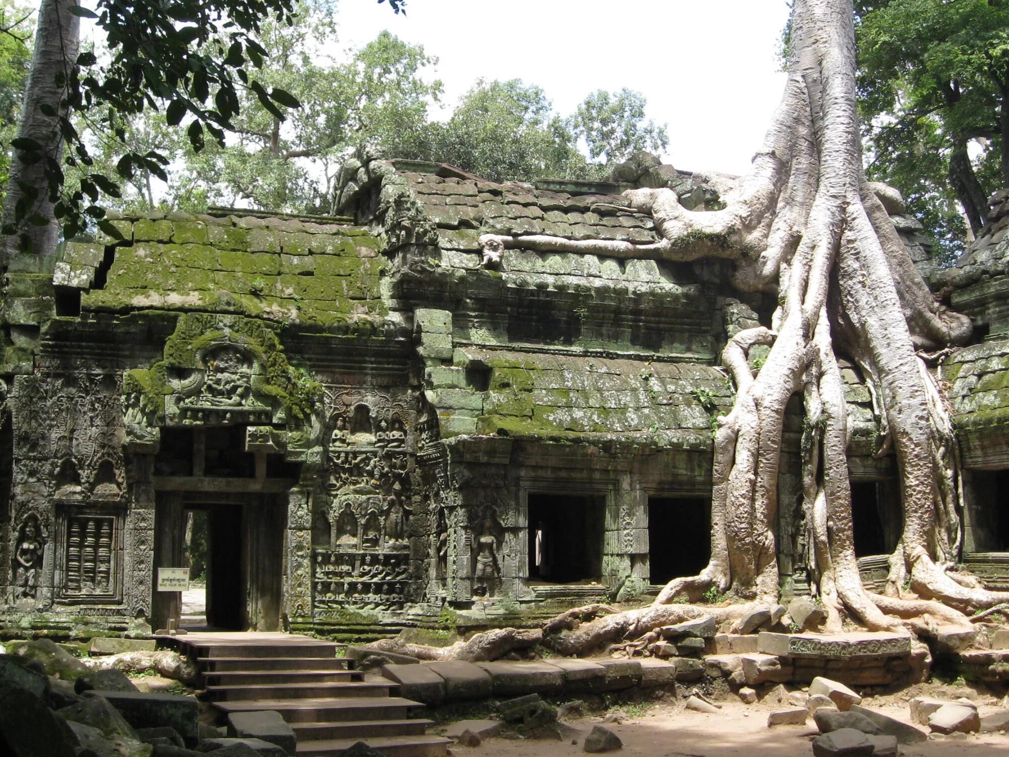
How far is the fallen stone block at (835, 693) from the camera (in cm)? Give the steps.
Opposite edges: (812, 680), (859, 704)
Real size ≈ 38.9 cm
Apparent size = √((859 - 812)² + (704 - 680)²) = 53 px
Focal length ≈ 1240 px
Depth = focal length · real size / apparent size = 1240 · 38.9 / 53 = 910.1 cm
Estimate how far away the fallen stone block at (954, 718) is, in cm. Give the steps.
Opposite edges: (928, 724), (980, 722)
Real size ≈ 35.5 cm
Apparent size = √((980 - 928)² + (724 - 722)²) = 52 px
Depth = focal length · real size / apparent size = 1240 · 35.5 / 52 = 846.5 cm
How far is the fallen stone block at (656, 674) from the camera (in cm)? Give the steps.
Opposite edges: (641, 672), (675, 672)
Real size ≈ 26.4 cm
Apparent size = 675 - 641 = 34 px
Depth = focal length · real size / apparent size = 1240 · 26.4 / 34 = 962.8 cm
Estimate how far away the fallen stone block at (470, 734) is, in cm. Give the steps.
Opposite edges: (445, 734), (500, 732)
Real size ≈ 36.2 cm
Apparent size = √((500 - 445)² + (734 - 732)²) = 55 px
Depth = focal length · real size / apparent size = 1240 · 36.2 / 55 = 816.1 cm
